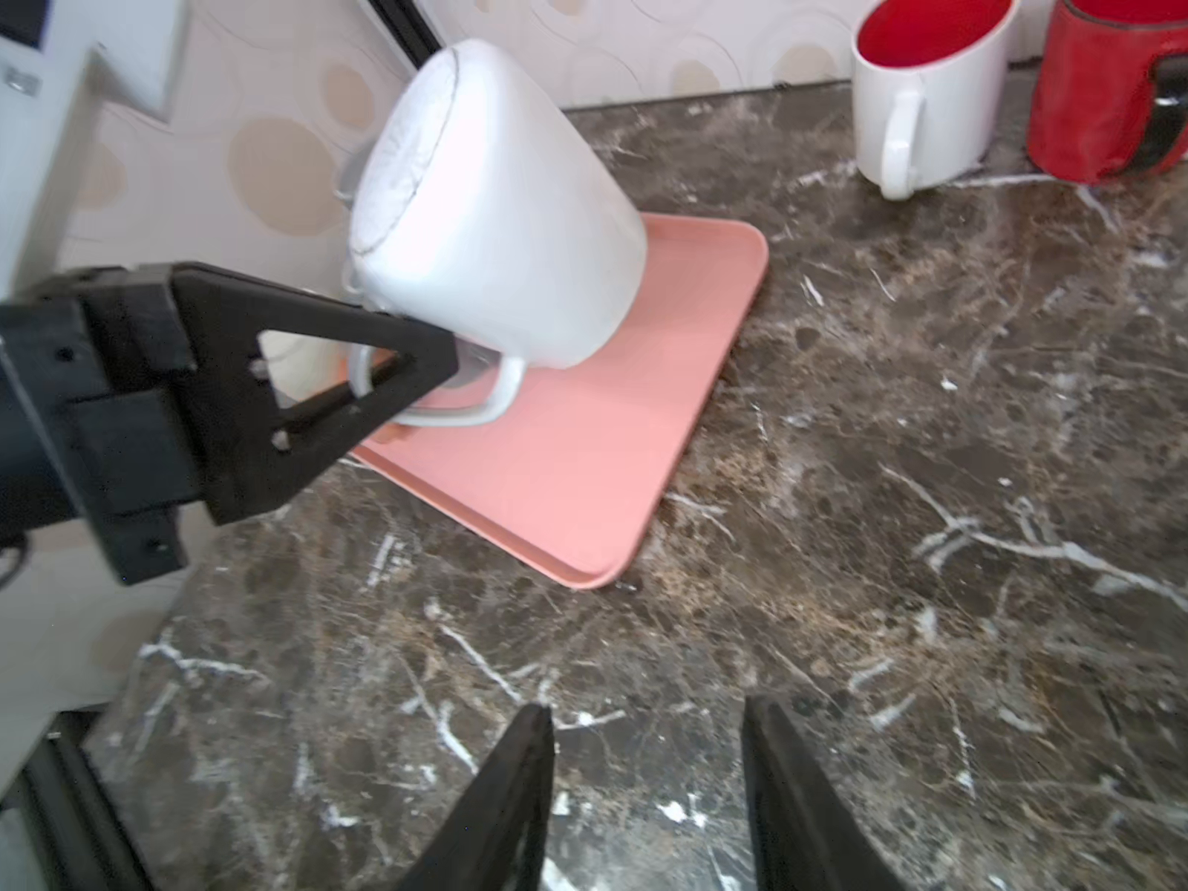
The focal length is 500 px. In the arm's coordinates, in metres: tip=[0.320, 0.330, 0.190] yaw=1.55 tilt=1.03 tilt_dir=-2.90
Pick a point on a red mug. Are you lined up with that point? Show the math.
Red mug: pixel (1141, 69)
Spot straight below the gripper: (788, 731)
Offset right in the picture ≈ 0.208 m
Offset up in the picture ≈ 0.251 m
Picture right, in the arm's axes = (cos(yaw), sin(yaw)) = (cos(1.55), sin(1.55)) = (0.021, 1.000)
Picture up, in the arm's axes = (-sin(yaw), cos(yaw)) = (-1.000, 0.021)
Move = offset right × picture right + offset up × picture up = 0.208 × (0.021, 1.000) + 0.251 × (-1.000, 0.021) = (-0.247, 0.213) m
Goal = tip + move = (0.320, 0.330) + (-0.247, 0.213) = (0.073, 0.543) m
Distance to move = √((-0.247)² + 0.213²) = 0.326 m
Lined up (within 0.02 m)? 0.326 ≥ 0.02, so no
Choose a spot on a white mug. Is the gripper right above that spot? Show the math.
White mug: pixel (497, 227)
Spot straight below the gripper: (788, 731)
Offset right in the picture ≈ -0.046 m
Offset up in the picture ≈ 0.136 m
Picture right, in the arm's axes = (cos(yaw), sin(yaw)) = (cos(1.55), sin(1.55)) = (0.021, 1.000)
Picture up, in the arm's axes = (-sin(yaw), cos(yaw)) = (-1.000, 0.021)
Move = offset right × picture right + offset up × picture up = -0.046 × (0.021, 1.000) + 0.136 × (-1.000, 0.021) = (-0.137, -0.043) m
Goal = tip + move = (0.320, 0.330) + (-0.137, -0.043) = (0.183, 0.287) m
Distance to move = √((-0.137)² + (-0.043)²) = 0.144 m
Lined up (within 0.02 m)? 0.144 ≥ 0.02, so no
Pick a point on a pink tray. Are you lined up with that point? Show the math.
Pink tray: pixel (552, 477)
Spot straight below the gripper: (788, 731)
Offset right in the picture ≈ -0.140 m
Offset up in the picture ≈ 0.147 m
Picture right, in the arm's axes = (cos(yaw), sin(yaw)) = (cos(1.55), sin(1.55)) = (0.021, 1.000)
Picture up, in the arm's axes = (-sin(yaw), cos(yaw)) = (-1.000, 0.021)
Move = offset right × picture right + offset up × picture up = -0.140 × (0.021, 1.000) + 0.147 × (-1.000, 0.021) = (-0.150, -0.137) m
Goal = tip + move = (0.320, 0.330) + (-0.150, -0.137) = (0.170, 0.193) m
Distance to move = √((-0.150)² + (-0.137)²) = 0.203 m
Lined up (within 0.02 m)? 0.203 ≥ 0.02, so no
